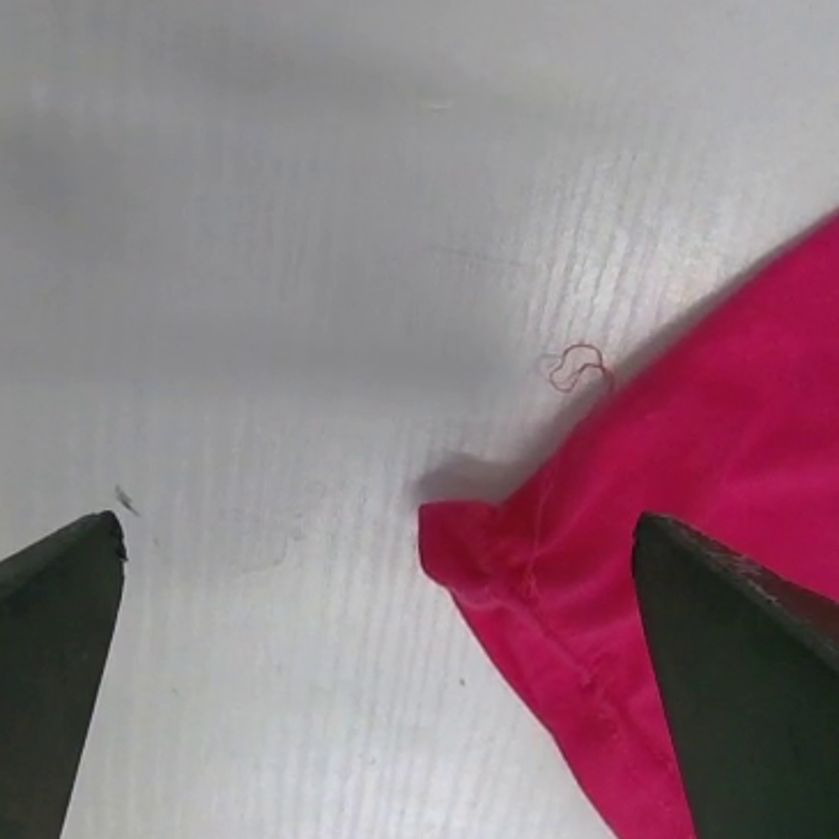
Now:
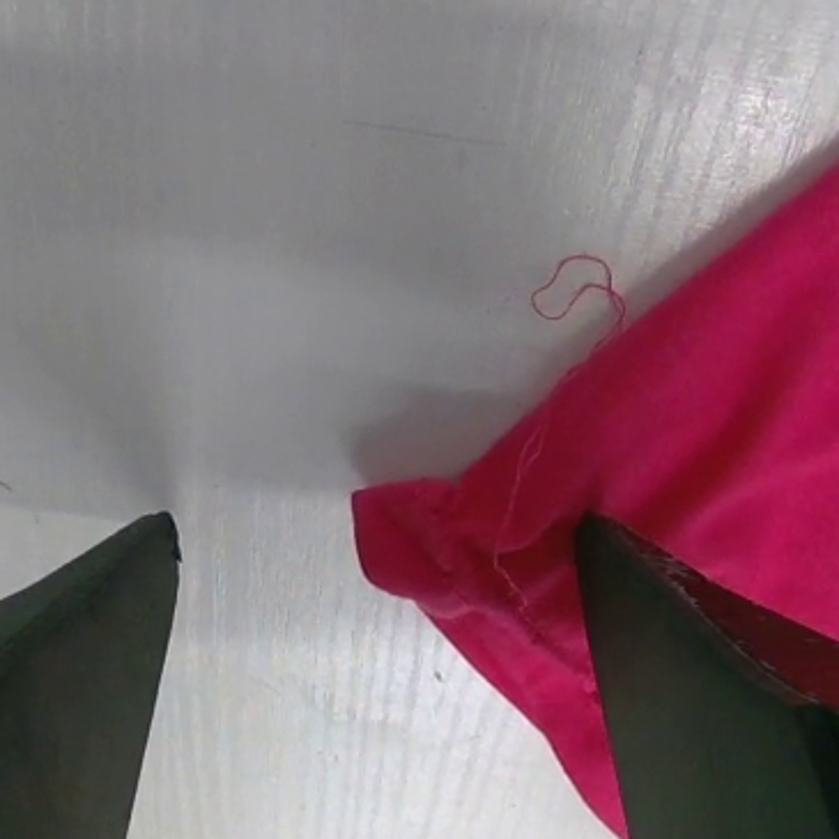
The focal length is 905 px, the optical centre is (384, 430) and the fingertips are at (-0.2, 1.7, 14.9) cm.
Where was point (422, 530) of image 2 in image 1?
[470, 539]
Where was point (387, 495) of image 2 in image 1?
[446, 511]
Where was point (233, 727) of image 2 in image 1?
[289, 730]
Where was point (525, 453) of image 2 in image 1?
[545, 486]
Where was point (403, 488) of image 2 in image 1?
[459, 506]
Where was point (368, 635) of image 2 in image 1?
[409, 645]
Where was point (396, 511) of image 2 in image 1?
[453, 524]
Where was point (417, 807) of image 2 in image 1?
[438, 809]
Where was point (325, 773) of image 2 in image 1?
[363, 775]
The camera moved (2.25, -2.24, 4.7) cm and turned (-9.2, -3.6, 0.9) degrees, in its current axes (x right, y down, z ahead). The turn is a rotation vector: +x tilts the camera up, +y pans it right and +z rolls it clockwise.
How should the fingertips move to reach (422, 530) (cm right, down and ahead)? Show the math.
Same point in image 1: (470, 539)
Lens distortion: small
Corrected for the turn = (470, 539) rotated by (9.2, 3.6, -0.9) degrees = (528, 392)
Disparity in y = 392 − 530 = -138 px
Pixels from centre = 392 − 430 = -38 px
Depth = (focal length × move down − pixels from centre × move ahead) ÷ disparity = (905 × (-2.24) − (-38) × 4.7) ÷ (-138) = (-2027.2 − (-178.6)) ÷ (-138) = -1848.6 ÷ (-138) = 13.4 cm
Right of the camera = (x − centre x) × depth ÷ focal length = (422 − 384) × 13.4 ÷ 905 = 0.6 cm
Down from the camera = (y − centre y) × depth ÷ focal length = (530 − 430) × 13.4 ÷ 905 = 1.5 cm
Offset = (right, down, depth) − fingertips = (0.6, 1.5, 13.4) − (-0.2, 1.7, 14.9) = (0.8, -0.2, -1.5) cm
Between the fingers? maybe
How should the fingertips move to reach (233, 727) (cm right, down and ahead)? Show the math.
Same point in image 1: (289, 730)
Lens distortion: small
Corrected for the turn = (289, 730) rotated by (9.2, 3.6, -0.9) degrees = (352, 576)
Disparity in y = 576 − 727 = -151 px
Pixels from centre = 576 − 430 = 146 px
Depth = (focal length × move down − pixels from centre × move ahead) ÷ disparity = (905 × (-2.24) − 146 × 4.7) ÷ (-151) = (-2027.2 − 686.2) ÷ (-151) = -2713.4 ÷ (-151) = 18.0 cm
Right of the camera = (x − centre x) × depth ÷ focal length = (233 − 384) × 18.0 ÷ 905 = -3.0 cm
Down from the camera = (y − centre y) × depth ÷ focal length = (727 − 430) × 18.0 ÷ 905 = 5.9 cm
Offset = (right, down, depth) − fingertips = (-3.0, 5.9, 18.0) − (-0.2, 1.7, 14.9) = (-2.8, 4.2, 3.1) cm
Between the fingers? no
